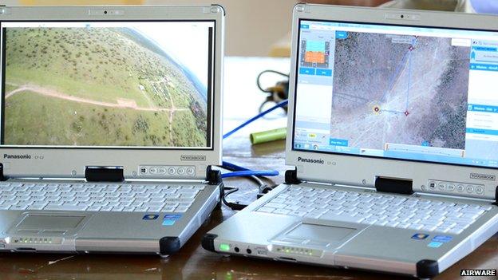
the laptop keyboard seen at [374, 210] maximum length:
0.3 metres
estimated depth of the laptop keyboard seen at [374, 210]:
1.5 metres
the keyboard key seen at [65, 207] depth estimate:
1.5 metres
